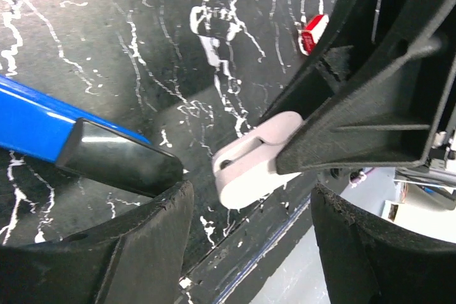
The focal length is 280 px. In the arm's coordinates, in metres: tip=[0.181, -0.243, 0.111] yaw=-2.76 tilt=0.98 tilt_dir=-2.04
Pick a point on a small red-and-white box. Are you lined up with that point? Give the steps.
Small red-and-white box: at (311, 33)
Spot straight below the gripper: (238, 182)
Gap right in the picture ≈ 0.192 m
Gap up in the picture ≈ 0.101 m
Picture right, in the arm's axes = (cos(yaw), sin(yaw)) = (cos(-2.76), sin(-2.76)) = (-0.928, -0.372)
Picture up, in the arm's axes = (-sin(yaw), cos(yaw)) = (0.372, -0.928)
Move = gap right × picture right + gap up × picture up = 0.192 × (-0.928, -0.372) + 0.101 × (0.372, -0.928) = (-0.141, -0.165) m
New position = tip + move = (0.181, -0.243) + (-0.141, -0.165) = (0.040, -0.408) m
Distance to move = √((-0.141)² + (-0.165)²) = 0.217 m
Lined up (within 0.02 m)? 0.217 ≥ 0.02, so no
